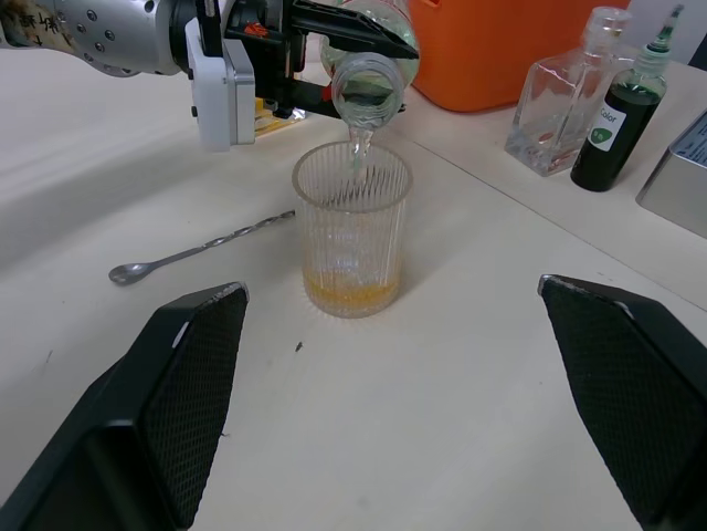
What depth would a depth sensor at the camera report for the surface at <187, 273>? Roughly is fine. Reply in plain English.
Somewhere near 31 centimetres.
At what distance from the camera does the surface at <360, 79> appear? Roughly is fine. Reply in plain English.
The camera is 24 centimetres from the surface at <360, 79>.
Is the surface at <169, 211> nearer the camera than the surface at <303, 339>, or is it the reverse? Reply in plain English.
It looks like the surface at <303, 339> is nearer.
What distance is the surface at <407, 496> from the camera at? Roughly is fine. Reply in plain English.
That's 22 centimetres.
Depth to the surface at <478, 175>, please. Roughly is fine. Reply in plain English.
Its depth is about 40 centimetres.
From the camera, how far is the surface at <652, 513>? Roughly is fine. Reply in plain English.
Its depth is about 7 centimetres.
